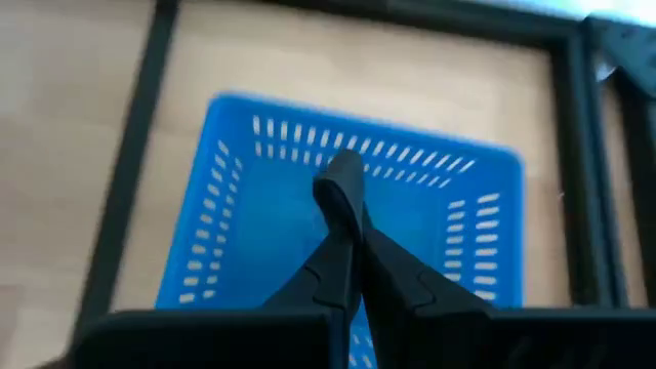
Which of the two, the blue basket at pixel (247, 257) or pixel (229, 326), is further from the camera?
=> The blue basket at pixel (247, 257)
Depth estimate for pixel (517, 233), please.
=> 0.16 meters
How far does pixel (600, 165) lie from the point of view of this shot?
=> 0.22 meters
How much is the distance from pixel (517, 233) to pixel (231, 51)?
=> 0.20 meters
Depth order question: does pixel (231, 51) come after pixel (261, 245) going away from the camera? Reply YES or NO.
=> YES
